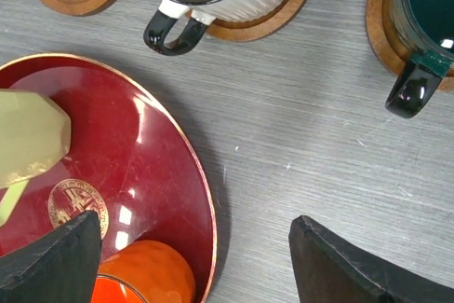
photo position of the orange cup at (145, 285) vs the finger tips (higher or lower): Lower.
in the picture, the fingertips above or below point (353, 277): Above.
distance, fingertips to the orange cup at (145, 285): 16.9 cm.
